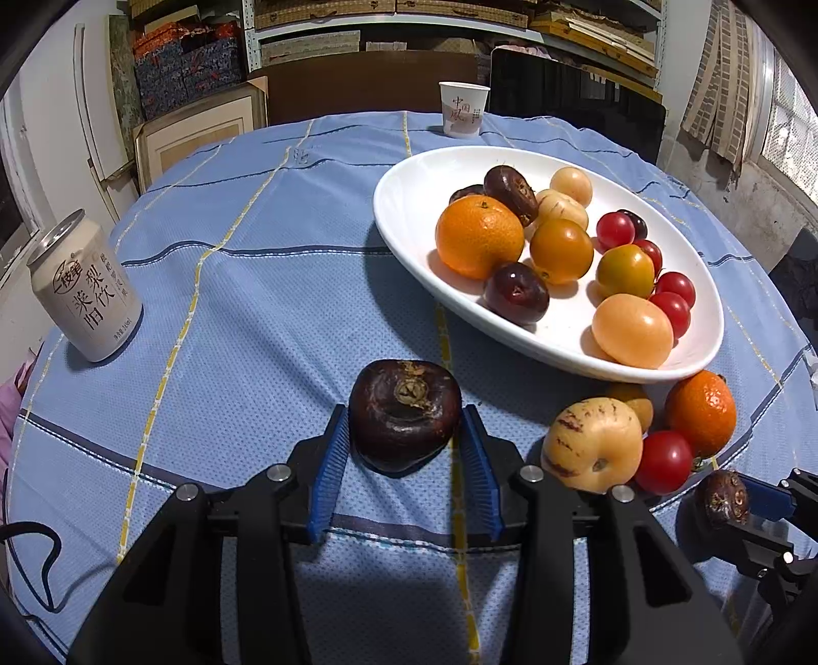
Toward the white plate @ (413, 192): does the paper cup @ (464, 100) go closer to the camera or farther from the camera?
closer

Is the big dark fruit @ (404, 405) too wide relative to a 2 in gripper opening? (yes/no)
no

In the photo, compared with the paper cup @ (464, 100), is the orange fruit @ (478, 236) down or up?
down

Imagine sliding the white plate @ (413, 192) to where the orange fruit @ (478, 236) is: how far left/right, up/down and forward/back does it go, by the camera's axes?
1.1 in right / 2.1 in down / 2.5 in back

